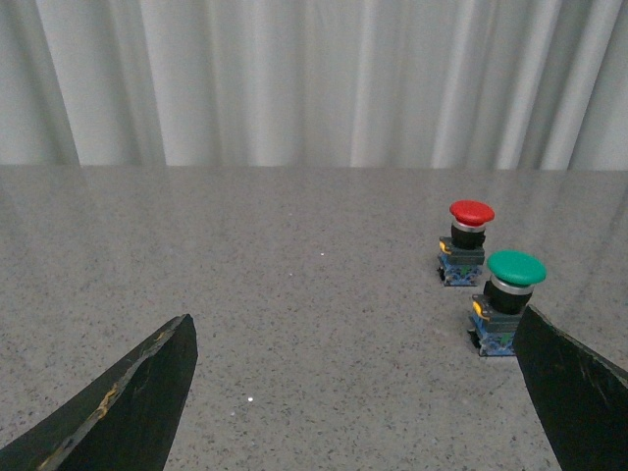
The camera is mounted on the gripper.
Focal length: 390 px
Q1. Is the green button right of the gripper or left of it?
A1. Right.

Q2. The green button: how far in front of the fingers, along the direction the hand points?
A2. 0.147 m.

